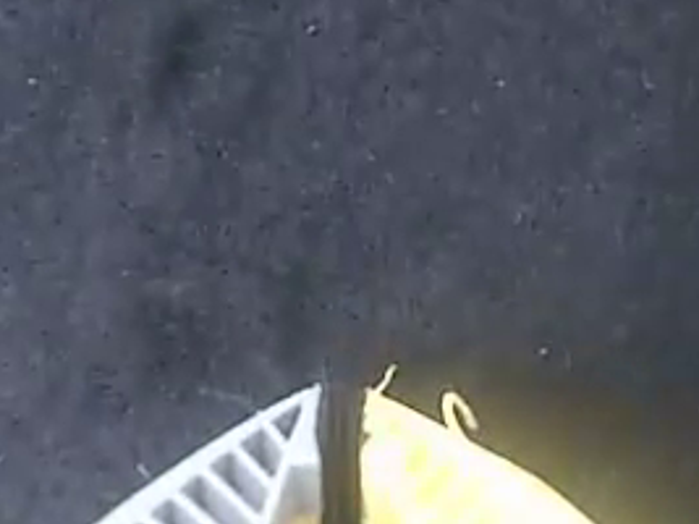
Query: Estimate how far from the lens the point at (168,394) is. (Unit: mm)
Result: 143
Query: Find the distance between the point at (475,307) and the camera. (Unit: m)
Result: 0.143
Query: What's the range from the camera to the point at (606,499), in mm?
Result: 140
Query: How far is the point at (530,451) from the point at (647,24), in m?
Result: 0.054
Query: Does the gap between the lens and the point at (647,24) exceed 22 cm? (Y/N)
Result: N
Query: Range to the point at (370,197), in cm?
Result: 14.4
